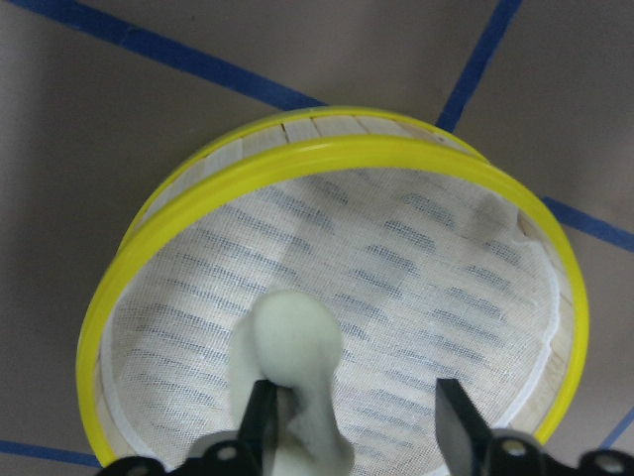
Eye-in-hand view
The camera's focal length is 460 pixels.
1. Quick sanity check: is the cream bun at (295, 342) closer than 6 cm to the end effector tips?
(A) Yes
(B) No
(A)
